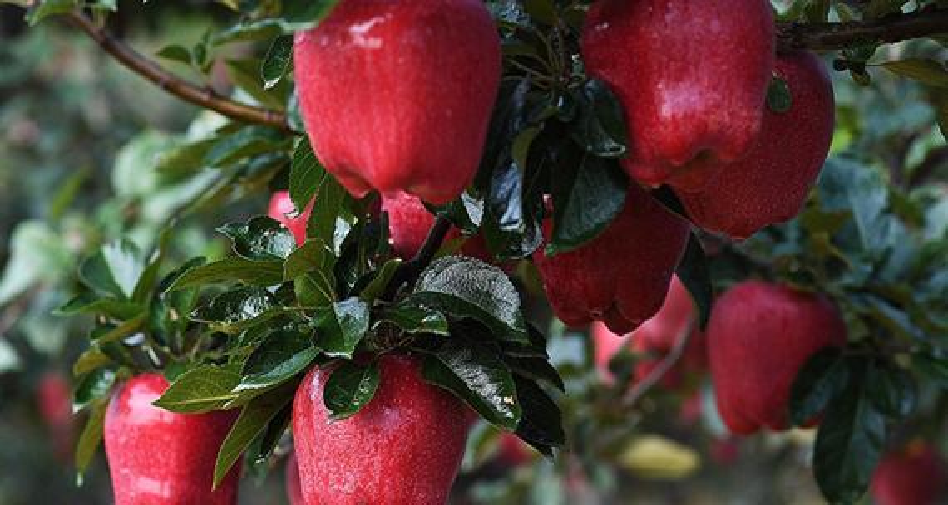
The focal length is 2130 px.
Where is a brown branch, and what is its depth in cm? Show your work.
Pixel: (175, 80)
Edges: (67, 15), (290, 130)
Size in the image = √((290 − 67)² + (130 − 15)²) = 251 px
Actual size ≈ 12.5 cm
Depth = focal length × actual size / size in the image = 2130 × 12.5 / 251 = 106.1 cm
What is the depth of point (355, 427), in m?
0.813
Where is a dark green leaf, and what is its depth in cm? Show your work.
Pixel: (476, 381)
Edges: (438, 349), (519, 416)
Size in the image = √((519 − 438)² + (416 − 349)²) = 105 px
Actual size ≈ 4.0 cm
Depth = focal length × actual size / size in the image = 2130 × 4.0 / 105 = 81.1 cm
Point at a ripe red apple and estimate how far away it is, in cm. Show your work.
Pixel: (772, 158)
Edges: (722, 231), (829, 77)
Size in the image = √((829 − 722)² + (231 − 77)²) = 188 px
Actual size ≈ 7.3 cm
Depth = focal length × actual size / size in the image = 2130 × 7.3 / 188 = 82.7 cm
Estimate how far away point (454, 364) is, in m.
0.820
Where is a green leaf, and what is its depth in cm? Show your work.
Pixel: (473, 294)
Edges: (423, 273), (523, 318)
Size in the image = √((523 − 423)² + (318 − 273)²) = 110 px
Actual size ≈ 4.2 cm
Depth = focal length × actual size / size in the image = 2130 × 4.2 / 110 = 81.3 cm
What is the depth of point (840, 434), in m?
1.142
